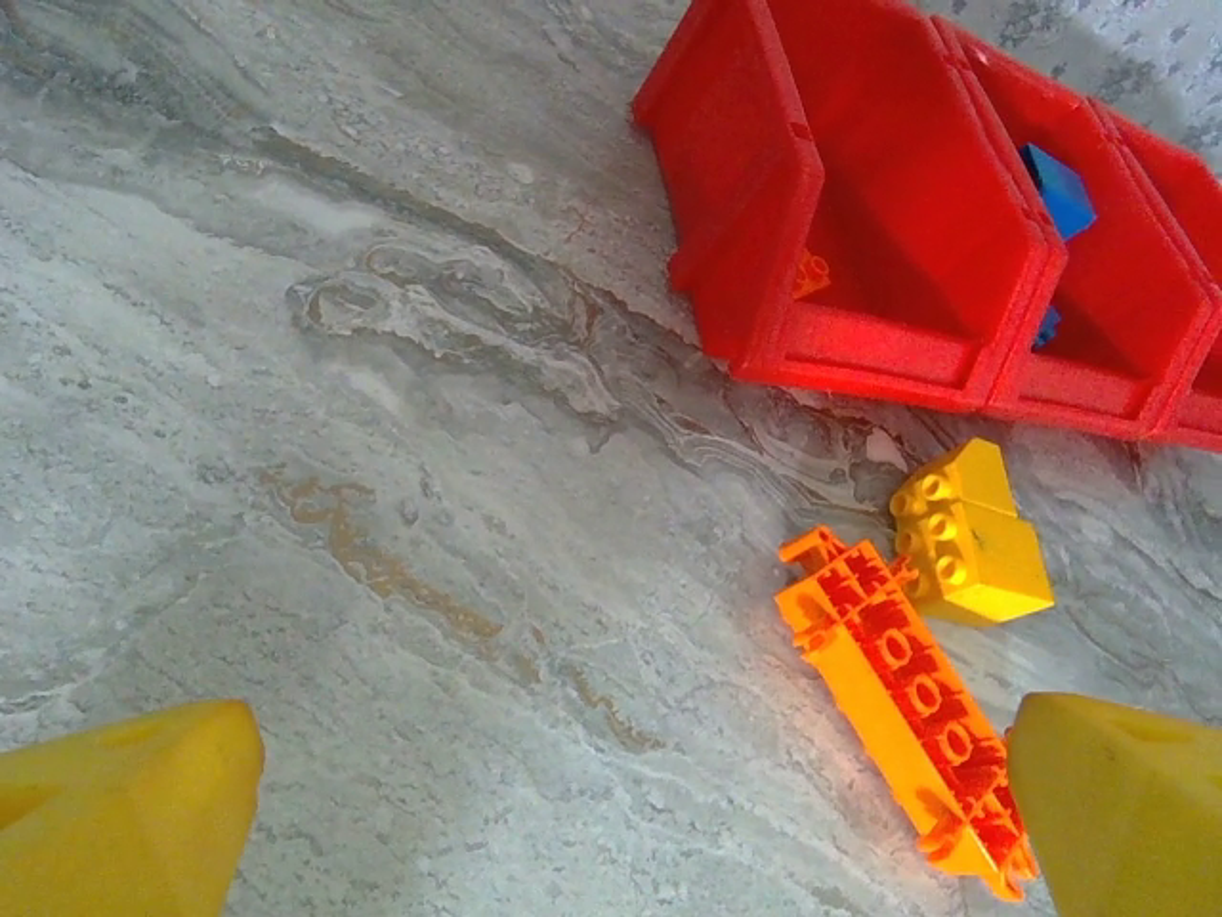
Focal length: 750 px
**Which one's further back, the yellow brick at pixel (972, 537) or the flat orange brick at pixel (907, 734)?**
The yellow brick.

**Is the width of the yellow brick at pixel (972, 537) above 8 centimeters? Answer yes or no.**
No.

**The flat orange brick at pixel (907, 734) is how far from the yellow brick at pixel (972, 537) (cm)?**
~7.6 centimeters.

